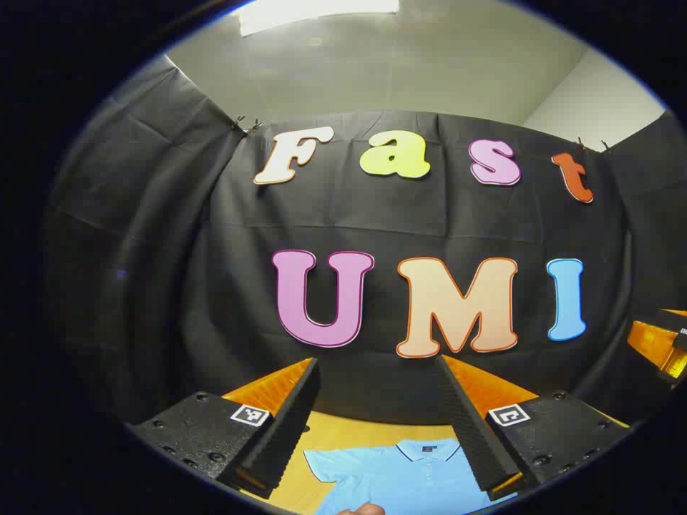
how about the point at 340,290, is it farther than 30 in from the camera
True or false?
false
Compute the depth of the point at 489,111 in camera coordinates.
1295 mm
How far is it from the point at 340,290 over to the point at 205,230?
573 mm
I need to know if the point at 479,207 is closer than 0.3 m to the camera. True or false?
false
